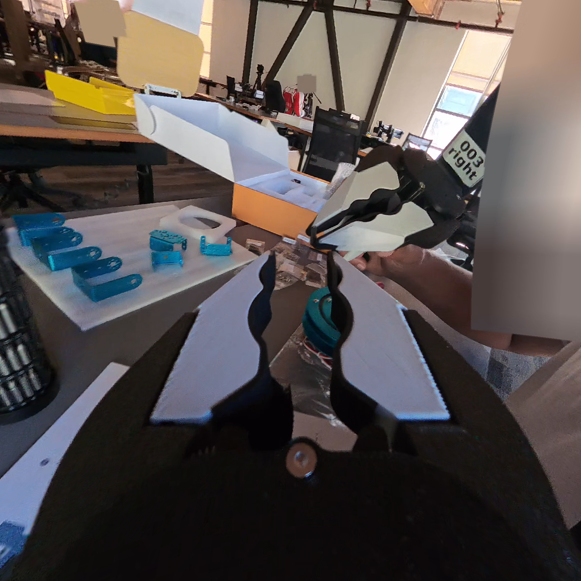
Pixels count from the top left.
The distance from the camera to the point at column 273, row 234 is 0.68 metres.
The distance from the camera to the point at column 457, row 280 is 0.34 metres.
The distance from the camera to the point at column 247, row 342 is 0.08 metres.
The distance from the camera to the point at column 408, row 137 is 4.38 metres.
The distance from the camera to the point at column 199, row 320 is 0.09 metres.
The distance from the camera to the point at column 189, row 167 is 3.38 metres.
